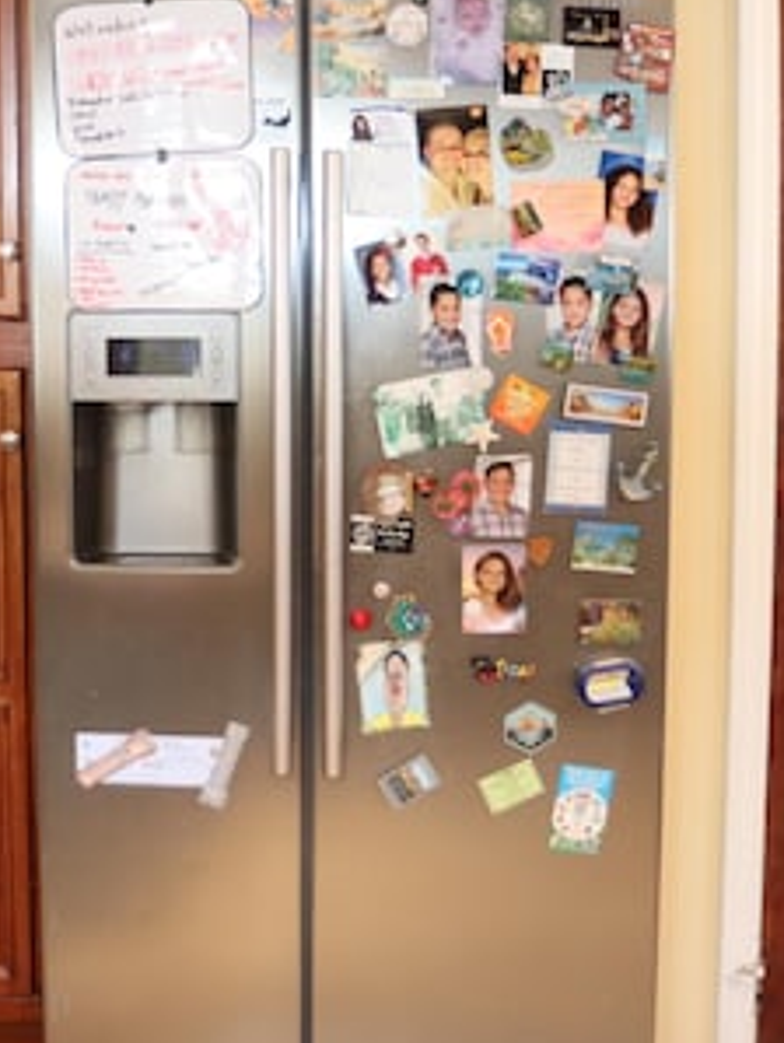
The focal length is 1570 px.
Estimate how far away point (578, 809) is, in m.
2.37
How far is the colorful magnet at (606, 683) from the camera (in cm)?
234.4
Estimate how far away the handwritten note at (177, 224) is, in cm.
230.5
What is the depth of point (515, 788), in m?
2.36
